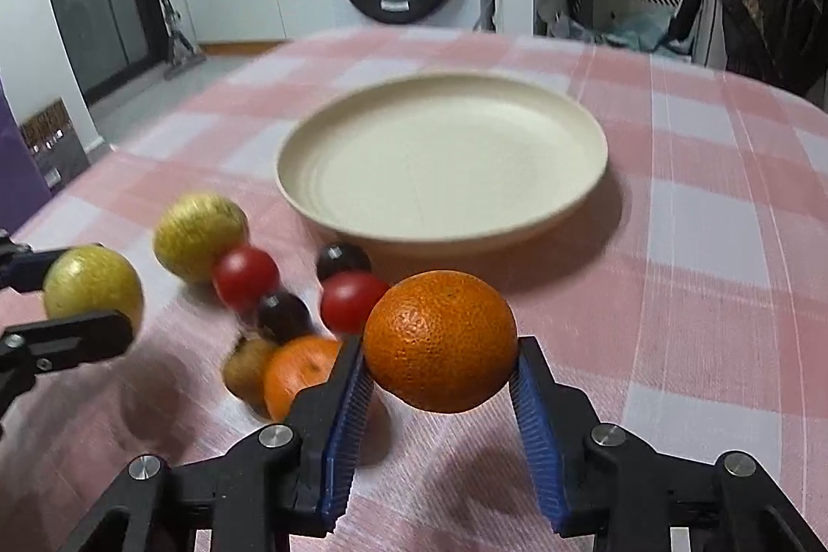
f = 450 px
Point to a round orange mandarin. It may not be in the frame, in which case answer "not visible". 441,351
